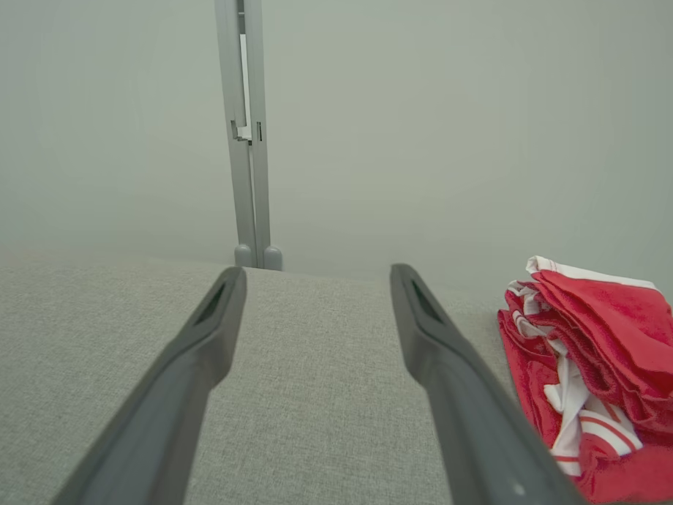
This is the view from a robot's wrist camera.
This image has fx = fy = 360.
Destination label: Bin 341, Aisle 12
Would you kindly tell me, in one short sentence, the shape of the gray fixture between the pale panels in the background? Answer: It is long, narrow and mostly straight.
Of the two, the point at 596,280 and the point at 303,92, which is closest to the camera? Answer: The point at 596,280.
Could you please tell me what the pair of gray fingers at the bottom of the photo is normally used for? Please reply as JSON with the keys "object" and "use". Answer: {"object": "gripper fingers", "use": "grasping and holding objects"}
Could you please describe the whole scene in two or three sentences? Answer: A folded red and white cloth rests on the right side of a gray, textured surface. Two gray gripper fingers reach in from the bottom of the view. Behind the surface are pale panels with a gray vertical fixture between them.
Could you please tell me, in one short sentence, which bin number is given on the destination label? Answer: The label gives bin number 341.
What's the camera's distance to the garment at 626,381? Answer: Approximately 9.0 inches.
